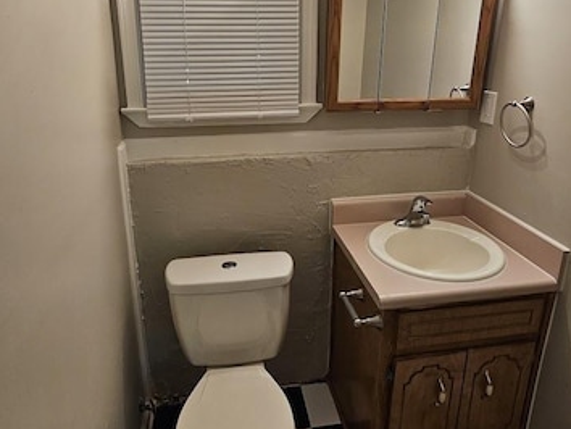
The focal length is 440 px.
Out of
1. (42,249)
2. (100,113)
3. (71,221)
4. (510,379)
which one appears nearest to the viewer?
(42,249)

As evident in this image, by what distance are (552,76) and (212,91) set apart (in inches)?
42.4

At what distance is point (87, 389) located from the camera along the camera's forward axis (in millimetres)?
1087

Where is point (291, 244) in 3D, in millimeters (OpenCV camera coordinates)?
(21, 109, 1771)

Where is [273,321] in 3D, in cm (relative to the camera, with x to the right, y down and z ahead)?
(-4, 36, 159)

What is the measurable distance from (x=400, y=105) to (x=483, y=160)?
39 centimetres

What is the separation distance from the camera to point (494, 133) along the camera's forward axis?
162 centimetres

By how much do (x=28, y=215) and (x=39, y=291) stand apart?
144 millimetres

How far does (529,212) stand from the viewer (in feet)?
4.83

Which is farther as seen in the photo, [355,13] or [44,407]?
[355,13]

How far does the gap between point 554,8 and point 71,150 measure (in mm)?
1390

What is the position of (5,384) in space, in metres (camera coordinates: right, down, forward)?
(-0.42, 0.25, 0.68)

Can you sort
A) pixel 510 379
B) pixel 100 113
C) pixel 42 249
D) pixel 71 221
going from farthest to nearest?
pixel 510 379
pixel 100 113
pixel 71 221
pixel 42 249

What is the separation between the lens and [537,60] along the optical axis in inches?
53.5

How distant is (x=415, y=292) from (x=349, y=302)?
31cm

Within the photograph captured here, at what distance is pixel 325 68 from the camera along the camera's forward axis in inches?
61.3

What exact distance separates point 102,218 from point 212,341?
59 cm

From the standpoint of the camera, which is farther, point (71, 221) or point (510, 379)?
point (510, 379)

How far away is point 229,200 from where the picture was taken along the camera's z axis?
167 centimetres

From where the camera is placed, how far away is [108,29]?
135 centimetres

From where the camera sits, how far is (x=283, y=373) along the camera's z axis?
6.56 feet

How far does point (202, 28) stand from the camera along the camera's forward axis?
56.5 inches
